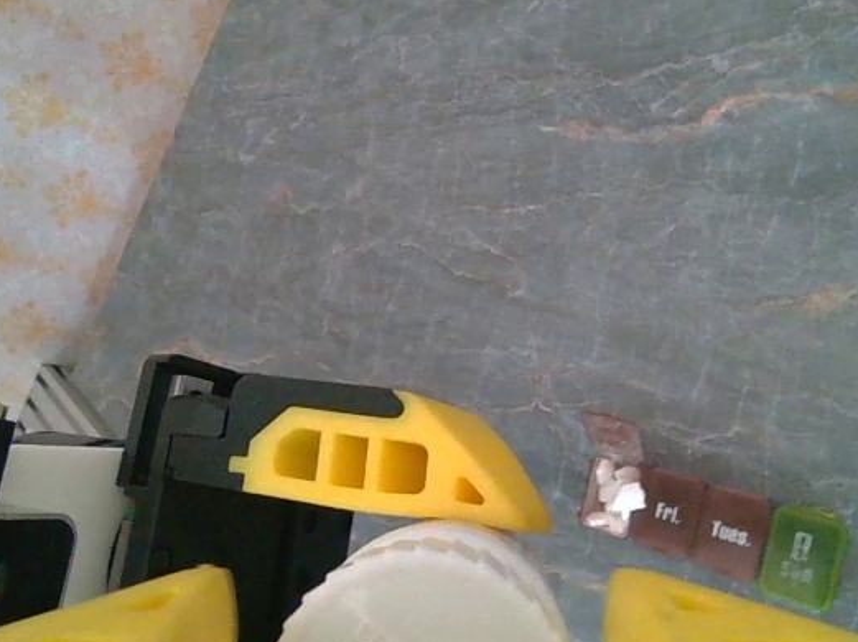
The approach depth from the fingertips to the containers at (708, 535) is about 16.1 centimeters.
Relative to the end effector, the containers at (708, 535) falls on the right.
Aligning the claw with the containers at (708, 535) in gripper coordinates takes 13.4 centimeters right and 13.2 centimeters down.
